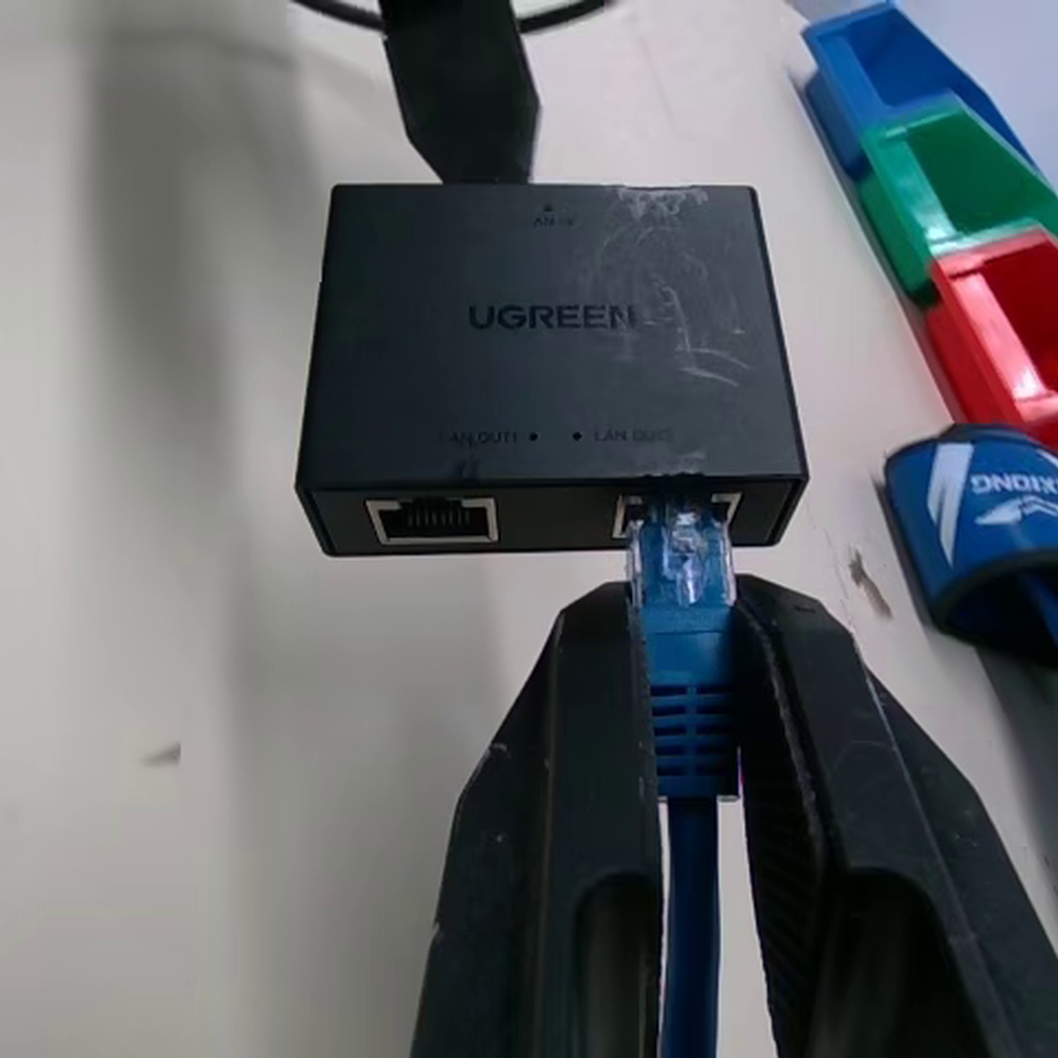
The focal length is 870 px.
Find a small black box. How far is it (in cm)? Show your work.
Pixel: (543, 358)
Edge pixels: (311, 370), (787, 370)
Size in the image = 787 - 311 = 476 px
Physical size ≈ 5.8 cm
Depth = focal length · physical size / size in the image = 870 · 5.8 / 476 = 10.6 cm
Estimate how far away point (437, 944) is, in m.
0.057
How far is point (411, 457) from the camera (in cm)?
9.8
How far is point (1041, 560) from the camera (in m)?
0.278
